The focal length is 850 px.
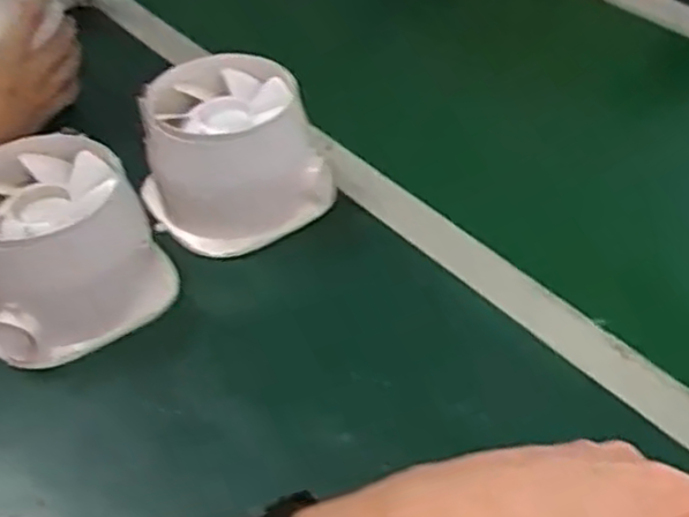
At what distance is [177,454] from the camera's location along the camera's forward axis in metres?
0.596

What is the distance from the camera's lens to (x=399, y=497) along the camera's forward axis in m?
0.329

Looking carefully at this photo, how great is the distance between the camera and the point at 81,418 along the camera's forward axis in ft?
1.995

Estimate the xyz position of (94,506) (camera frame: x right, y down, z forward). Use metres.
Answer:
(-0.172, 0.170, 0.590)

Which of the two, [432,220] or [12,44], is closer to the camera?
[432,220]

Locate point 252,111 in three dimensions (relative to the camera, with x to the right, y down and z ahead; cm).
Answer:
(-7.6, -12.2, 70.9)

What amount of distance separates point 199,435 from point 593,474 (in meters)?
0.342

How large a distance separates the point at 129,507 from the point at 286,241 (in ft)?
0.777

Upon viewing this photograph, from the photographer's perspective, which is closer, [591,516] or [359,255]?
[591,516]

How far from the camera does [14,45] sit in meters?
0.835

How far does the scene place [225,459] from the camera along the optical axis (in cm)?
59.5

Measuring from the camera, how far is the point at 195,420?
601mm

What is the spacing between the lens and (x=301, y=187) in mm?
695

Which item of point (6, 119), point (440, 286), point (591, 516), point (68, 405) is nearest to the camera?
point (591, 516)

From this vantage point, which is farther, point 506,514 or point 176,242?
point 176,242

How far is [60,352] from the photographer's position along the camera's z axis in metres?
0.617

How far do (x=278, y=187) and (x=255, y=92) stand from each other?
0.094m

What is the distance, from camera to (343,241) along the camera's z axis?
0.709 metres

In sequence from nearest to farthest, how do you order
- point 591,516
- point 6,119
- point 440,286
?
1. point 591,516
2. point 440,286
3. point 6,119

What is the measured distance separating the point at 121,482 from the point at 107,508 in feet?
0.062

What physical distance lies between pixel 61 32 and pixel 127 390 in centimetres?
41.4

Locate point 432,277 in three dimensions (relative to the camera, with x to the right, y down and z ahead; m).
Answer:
(0.071, 0.015, 0.686)

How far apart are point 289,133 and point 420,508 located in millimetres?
396
